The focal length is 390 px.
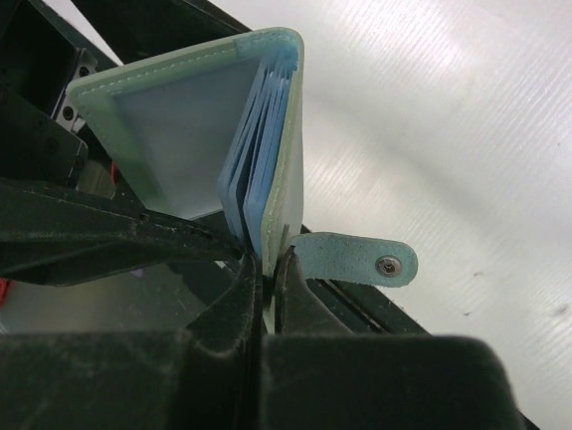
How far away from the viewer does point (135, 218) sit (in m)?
0.117

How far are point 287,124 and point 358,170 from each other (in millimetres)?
238

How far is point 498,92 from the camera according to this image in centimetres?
28.6

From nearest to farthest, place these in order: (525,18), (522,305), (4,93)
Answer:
(4,93) < (525,18) < (522,305)

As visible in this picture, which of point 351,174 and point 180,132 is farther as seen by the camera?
point 351,174

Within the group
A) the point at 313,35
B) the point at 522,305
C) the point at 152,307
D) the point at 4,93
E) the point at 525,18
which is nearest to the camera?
the point at 4,93

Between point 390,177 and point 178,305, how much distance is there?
11.85 inches

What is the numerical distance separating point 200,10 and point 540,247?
0.940 feet

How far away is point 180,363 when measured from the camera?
0.037 metres

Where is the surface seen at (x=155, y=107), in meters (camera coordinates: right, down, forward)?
(-0.046, -0.037, 0.136)

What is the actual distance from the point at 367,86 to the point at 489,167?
0.119 meters

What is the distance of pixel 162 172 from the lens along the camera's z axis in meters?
0.162

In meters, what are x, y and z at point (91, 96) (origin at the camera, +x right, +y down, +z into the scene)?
(-0.061, -0.037, 0.122)

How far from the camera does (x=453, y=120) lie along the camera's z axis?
304 mm

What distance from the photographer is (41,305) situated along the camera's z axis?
62.8 centimetres

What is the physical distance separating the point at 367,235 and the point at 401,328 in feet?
0.297

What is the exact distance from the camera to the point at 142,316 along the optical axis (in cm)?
51.4

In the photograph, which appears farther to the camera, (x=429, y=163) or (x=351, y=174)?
(x=351, y=174)

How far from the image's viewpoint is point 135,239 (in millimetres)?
116

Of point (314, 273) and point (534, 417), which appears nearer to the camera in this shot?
point (314, 273)

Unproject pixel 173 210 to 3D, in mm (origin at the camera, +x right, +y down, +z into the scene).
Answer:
(-52, -2, 180)

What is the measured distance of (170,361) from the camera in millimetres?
35

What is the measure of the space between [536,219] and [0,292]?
772 mm
